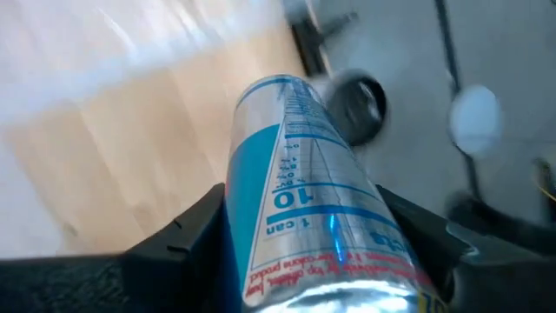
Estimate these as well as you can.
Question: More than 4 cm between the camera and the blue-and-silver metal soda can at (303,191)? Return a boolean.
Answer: true

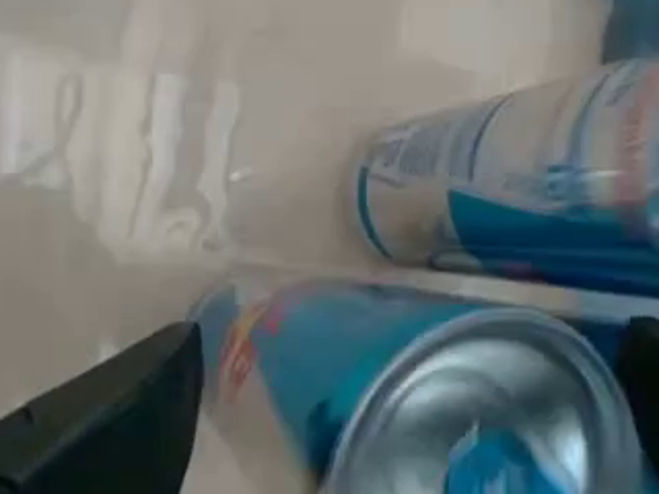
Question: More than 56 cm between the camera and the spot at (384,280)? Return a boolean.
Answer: false

